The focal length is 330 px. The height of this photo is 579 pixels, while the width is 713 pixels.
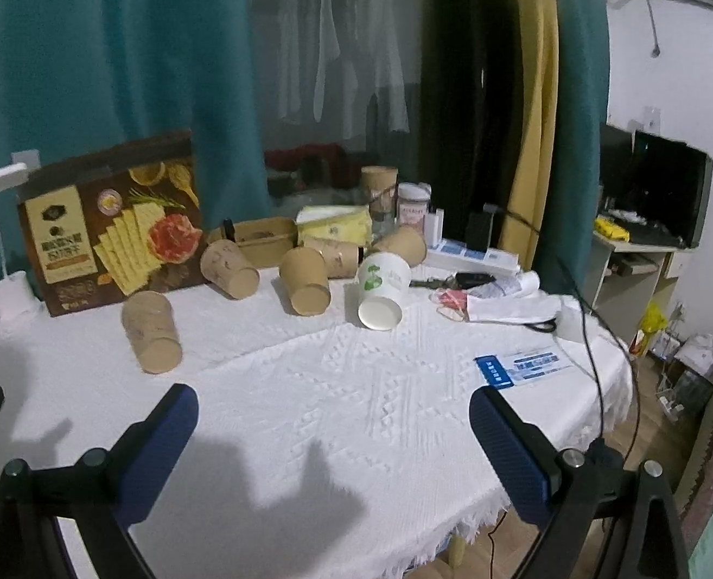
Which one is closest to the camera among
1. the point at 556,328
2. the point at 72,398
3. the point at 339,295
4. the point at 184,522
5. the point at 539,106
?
the point at 184,522

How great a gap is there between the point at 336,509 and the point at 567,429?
240 millimetres

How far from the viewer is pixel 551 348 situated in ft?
1.198

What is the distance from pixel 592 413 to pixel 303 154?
984mm

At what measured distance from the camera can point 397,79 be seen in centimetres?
114.7

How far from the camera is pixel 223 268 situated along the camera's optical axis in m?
0.463

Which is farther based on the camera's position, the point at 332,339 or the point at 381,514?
the point at 332,339

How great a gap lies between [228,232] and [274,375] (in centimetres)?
35.3

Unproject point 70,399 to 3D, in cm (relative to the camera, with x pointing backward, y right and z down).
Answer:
(-26.5, -33.0, 13.1)

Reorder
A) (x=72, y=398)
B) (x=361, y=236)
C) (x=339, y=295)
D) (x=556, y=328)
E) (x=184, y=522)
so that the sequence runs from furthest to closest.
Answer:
(x=361, y=236) > (x=339, y=295) > (x=556, y=328) > (x=72, y=398) > (x=184, y=522)

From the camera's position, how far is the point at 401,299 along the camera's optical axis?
15.70 inches

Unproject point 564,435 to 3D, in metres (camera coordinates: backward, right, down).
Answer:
(-0.268, 0.215, 0.147)

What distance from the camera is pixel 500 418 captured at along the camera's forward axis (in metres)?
0.089

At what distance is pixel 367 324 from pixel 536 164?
76.0 cm

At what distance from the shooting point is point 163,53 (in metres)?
0.410

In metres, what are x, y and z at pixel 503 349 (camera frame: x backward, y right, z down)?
(-0.371, 0.179, 0.072)

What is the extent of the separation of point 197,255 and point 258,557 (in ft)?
1.487

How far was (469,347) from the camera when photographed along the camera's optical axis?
38.0 centimetres

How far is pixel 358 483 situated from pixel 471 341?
0.227 m

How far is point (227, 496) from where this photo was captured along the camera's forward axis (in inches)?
8.31

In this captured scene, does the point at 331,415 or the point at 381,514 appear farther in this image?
the point at 331,415

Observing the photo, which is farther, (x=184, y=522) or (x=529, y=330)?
(x=529, y=330)

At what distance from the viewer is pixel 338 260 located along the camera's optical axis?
503 mm
